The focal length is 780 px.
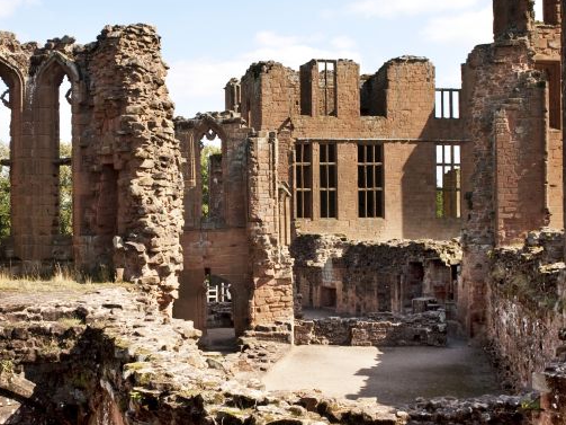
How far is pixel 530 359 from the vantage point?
12.4m

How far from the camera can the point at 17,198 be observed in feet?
48.8

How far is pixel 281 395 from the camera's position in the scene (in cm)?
643

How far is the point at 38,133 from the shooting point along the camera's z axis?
1482 cm

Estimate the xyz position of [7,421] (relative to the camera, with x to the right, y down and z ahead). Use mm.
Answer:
(-3067, 2321, 8440)

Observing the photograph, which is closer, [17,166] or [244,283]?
[17,166]

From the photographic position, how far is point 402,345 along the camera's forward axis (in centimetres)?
2054

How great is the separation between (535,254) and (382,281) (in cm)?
1425

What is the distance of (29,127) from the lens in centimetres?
1479

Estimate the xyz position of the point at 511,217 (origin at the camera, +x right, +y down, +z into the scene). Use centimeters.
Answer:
(584, 12, 2073)

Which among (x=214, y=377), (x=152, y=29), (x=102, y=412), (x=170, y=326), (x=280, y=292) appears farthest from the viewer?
(x=280, y=292)

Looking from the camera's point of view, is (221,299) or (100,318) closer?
(100,318)

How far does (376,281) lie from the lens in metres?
29.1

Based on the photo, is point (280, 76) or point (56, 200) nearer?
point (56, 200)

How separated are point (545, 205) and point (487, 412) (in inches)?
519

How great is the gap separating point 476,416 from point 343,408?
2162mm

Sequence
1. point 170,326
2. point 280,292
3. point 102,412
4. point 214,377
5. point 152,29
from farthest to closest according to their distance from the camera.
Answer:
point 280,292 > point 152,29 > point 170,326 > point 102,412 > point 214,377

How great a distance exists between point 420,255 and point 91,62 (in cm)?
1588

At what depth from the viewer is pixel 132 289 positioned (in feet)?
42.2

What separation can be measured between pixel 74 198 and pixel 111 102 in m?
2.13

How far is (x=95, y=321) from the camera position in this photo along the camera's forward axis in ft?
29.3

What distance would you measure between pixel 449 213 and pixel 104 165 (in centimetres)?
2518

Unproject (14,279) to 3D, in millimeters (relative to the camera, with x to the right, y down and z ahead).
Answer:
(-4579, 1131, 12955)
